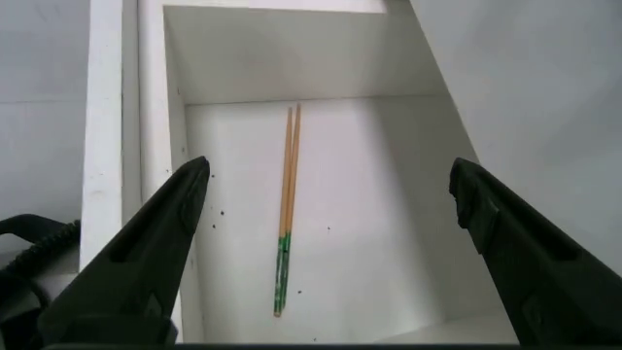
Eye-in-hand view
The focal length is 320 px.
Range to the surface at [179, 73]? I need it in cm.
Depth: 30.6 cm.
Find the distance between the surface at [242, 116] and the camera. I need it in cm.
Somewhere near 36.7 cm.
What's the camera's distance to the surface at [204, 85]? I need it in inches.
13.0 in from the camera.
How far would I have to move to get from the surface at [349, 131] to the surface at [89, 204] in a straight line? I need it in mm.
Approximately 296 mm.
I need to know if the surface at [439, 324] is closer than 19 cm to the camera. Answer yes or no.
No
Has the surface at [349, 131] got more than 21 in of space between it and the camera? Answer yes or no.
No
